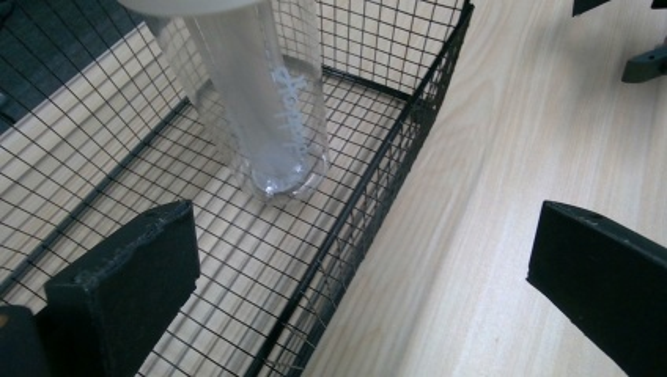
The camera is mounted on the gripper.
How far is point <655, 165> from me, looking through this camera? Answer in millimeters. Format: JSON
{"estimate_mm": 262}
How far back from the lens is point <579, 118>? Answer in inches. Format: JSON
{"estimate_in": 11.4}
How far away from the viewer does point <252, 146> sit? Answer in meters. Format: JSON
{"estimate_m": 0.189}
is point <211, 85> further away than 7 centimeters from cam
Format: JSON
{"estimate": true}
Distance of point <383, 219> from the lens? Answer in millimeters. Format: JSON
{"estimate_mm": 253}
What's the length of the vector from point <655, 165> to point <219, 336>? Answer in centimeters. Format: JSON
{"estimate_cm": 34.4}
